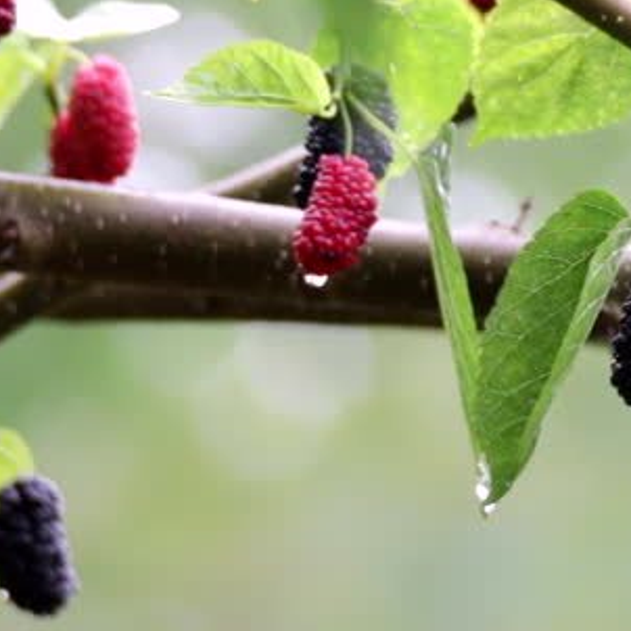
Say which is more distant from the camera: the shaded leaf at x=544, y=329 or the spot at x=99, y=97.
The spot at x=99, y=97
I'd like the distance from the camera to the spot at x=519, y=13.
20.3 inches
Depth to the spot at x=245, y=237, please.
21.3 inches
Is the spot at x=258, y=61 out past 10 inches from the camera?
Yep
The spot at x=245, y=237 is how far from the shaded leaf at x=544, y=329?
3.8 inches
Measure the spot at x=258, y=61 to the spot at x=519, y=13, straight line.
1.7 inches
